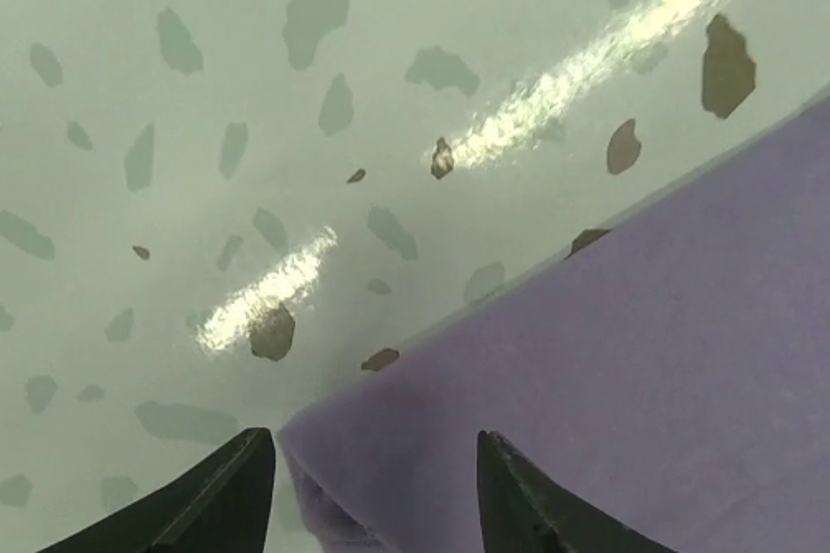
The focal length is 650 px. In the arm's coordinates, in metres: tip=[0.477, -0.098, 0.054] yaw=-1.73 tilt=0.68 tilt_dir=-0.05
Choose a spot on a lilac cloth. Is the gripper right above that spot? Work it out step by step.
Lilac cloth: at (712, 372)
Spot straight below the gripper: (388, 400)
Gap right in the image: about 0.091 m
Gap up in the image: about 0.009 m
Image right, in the arm's axes = (cos(yaw), sin(yaw)) = (cos(-1.73), sin(-1.73)) = (-0.159, -0.987)
Image up, in the arm's axes = (-sin(yaw), cos(yaw)) = (0.987, -0.159)
Move = gap right * image right + gap up * image up = 0.091 * (-0.159, -0.987) + 0.009 * (0.987, -0.159) = (-0.006, -0.091) m
Target = tip + move = (0.477, -0.098) + (-0.006, -0.091) = (0.471, -0.189) m
Length of the move = sqrt((-0.006)^2 + (-0.091)^2) = 0.091 m
Lined up (within 0.02 m)? 0.091 >= 0.02, so no
